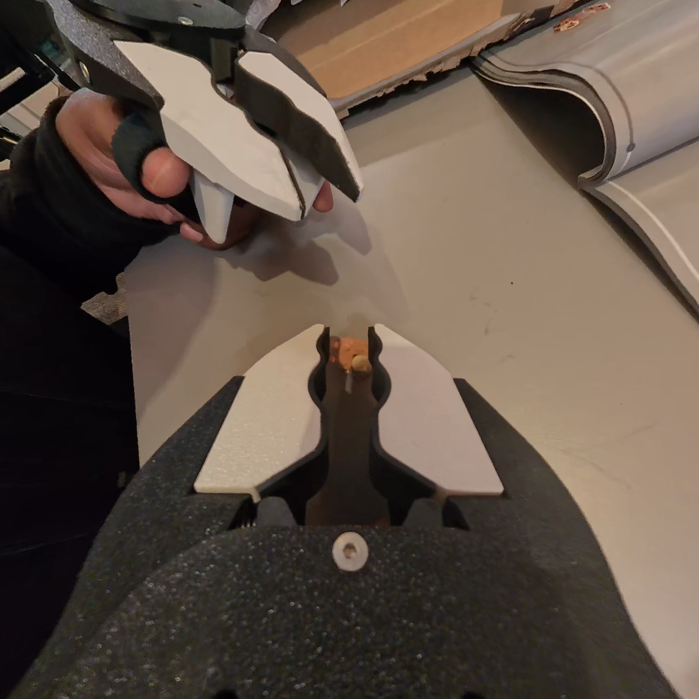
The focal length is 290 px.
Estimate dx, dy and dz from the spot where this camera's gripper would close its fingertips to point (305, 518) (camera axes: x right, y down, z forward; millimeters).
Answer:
(-22, 95, 4)

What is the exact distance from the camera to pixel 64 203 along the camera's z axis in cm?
19.8

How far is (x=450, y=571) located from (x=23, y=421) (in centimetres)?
24.1

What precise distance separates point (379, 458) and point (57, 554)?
20.9cm

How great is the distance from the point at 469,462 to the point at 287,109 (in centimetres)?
15.5

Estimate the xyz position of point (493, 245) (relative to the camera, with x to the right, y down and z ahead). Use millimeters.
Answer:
(78, -56, 159)

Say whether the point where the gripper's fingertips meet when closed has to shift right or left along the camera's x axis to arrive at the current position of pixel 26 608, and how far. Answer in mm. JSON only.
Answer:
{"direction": "left", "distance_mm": 159}

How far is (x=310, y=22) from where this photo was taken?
0.27 m

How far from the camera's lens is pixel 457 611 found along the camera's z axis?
43 mm

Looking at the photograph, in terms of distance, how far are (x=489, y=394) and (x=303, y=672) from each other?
0.12m

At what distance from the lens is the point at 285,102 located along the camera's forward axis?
0.415 ft

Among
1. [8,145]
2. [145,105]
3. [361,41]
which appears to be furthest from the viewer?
[8,145]

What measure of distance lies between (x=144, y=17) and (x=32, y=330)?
0.633ft

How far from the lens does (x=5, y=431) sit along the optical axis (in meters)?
0.16

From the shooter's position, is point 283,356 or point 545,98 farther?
point 545,98

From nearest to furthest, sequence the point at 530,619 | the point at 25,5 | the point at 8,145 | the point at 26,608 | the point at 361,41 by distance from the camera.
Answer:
1. the point at 530,619
2. the point at 26,608
3. the point at 361,41
4. the point at 25,5
5. the point at 8,145

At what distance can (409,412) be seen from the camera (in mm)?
82

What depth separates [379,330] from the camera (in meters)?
0.12

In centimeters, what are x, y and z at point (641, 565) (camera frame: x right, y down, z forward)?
(10.6, 7.8, 10.6)

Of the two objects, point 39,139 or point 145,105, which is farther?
point 39,139

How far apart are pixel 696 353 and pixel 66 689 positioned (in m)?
0.20

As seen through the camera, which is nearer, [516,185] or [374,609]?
[374,609]

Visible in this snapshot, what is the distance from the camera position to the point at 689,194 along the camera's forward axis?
0.421 ft

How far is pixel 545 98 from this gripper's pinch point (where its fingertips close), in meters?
0.18

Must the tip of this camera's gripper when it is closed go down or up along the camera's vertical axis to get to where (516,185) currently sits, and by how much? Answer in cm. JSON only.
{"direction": "up", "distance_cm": 8.2}

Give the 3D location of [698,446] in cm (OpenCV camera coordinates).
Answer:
(13.2, 3.7, 11.1)

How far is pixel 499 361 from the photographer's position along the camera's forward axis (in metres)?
0.14
